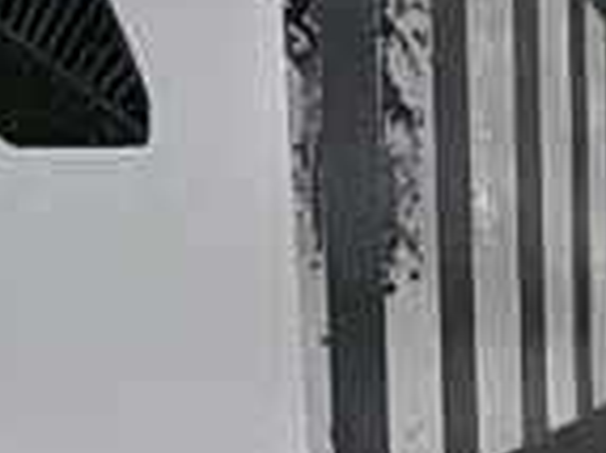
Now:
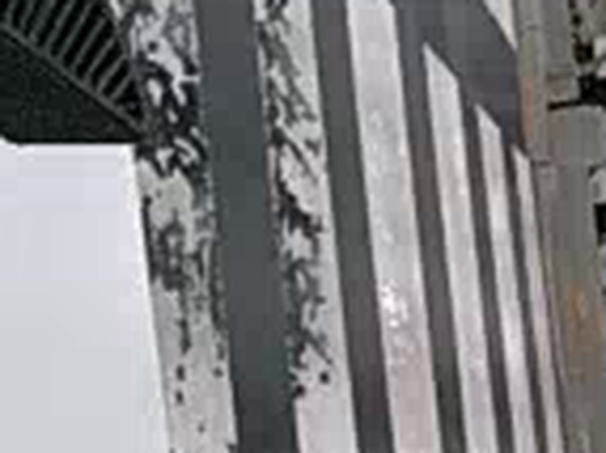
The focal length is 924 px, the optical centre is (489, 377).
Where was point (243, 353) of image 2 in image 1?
[340, 249]
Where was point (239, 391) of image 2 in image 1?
[334, 286]
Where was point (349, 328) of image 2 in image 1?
[442, 224]
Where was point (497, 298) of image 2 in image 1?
[588, 203]
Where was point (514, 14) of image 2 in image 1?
out of view
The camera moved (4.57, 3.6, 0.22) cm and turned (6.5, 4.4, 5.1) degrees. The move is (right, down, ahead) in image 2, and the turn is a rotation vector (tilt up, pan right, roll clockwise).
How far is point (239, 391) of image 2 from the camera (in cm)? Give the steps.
Match in image 1: (334, 286)
Lens distortion: small
Without the rotation = (334, 286) rotated by (-6.5, -4.4, -5.1) degrees = (258, 408)
Disparity in x = 258 − 239 = 19 px
Pixels from centre = 258 − 489 = -231 px
Depth = (focal length × move right − pixels from centre × move ahead) ÷ disparity = (924 × 4.57 − (-231) × 0.22) ÷ 19 = (4222.68 − (-50.82)) ÷ 19 = 4273.5 ÷ 19 = 224.9 cm
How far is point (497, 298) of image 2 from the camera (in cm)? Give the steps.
Match in image 1: (588, 203)
Lens distortion: small
Without the rotation = (588, 203) rotated by (-6.5, -4.4, -5.1) degrees = (505, 305)
Disparity in x = 505 − 497 = 8 px, too small to triangulate
Depth by eye ≈ 504.3 cm
